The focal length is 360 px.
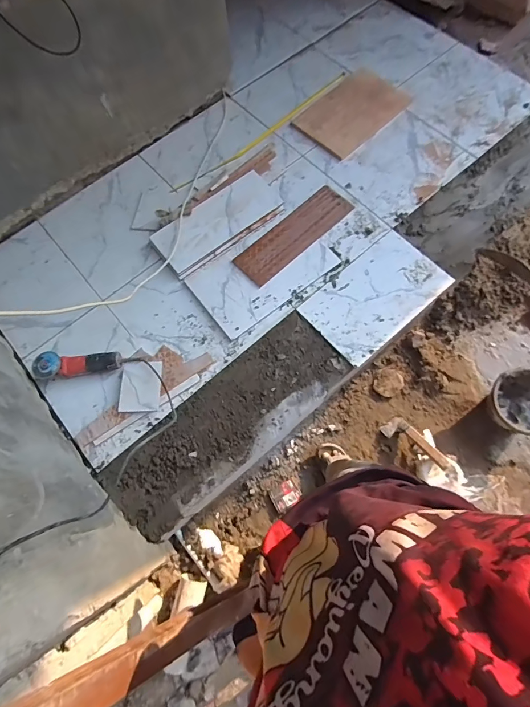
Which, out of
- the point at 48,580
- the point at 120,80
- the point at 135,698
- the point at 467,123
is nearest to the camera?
the point at 48,580

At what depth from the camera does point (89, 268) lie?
139.4 cm

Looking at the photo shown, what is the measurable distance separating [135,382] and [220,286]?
452 millimetres

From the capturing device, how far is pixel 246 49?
1747mm

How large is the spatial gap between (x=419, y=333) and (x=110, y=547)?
1.309 m

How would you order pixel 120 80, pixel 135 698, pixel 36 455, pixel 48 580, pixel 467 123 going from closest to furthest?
pixel 48 580, pixel 36 455, pixel 135 698, pixel 120 80, pixel 467 123

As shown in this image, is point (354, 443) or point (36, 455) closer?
point (36, 455)

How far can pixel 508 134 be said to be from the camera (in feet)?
5.031

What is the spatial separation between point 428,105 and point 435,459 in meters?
1.500

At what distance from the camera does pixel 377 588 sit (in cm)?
24.9

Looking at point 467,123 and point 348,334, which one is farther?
point 467,123

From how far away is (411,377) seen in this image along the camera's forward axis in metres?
1.451

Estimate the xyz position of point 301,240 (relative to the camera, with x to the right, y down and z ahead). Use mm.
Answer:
(138, -430, 1375)

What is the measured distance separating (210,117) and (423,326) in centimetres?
130.8

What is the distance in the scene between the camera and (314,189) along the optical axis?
1.483m

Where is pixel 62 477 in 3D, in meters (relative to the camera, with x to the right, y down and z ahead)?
(-0.520, 0.319, 0.925)

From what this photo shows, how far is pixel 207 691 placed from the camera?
1.148 metres

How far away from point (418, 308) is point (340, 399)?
451mm

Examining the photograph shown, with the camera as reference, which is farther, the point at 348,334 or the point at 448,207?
the point at 448,207

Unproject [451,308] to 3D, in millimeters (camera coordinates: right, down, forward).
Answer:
(784, -190, 1511)

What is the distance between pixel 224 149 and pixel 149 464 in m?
1.320

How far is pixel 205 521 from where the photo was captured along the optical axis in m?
1.303

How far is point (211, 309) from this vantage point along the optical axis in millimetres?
1295
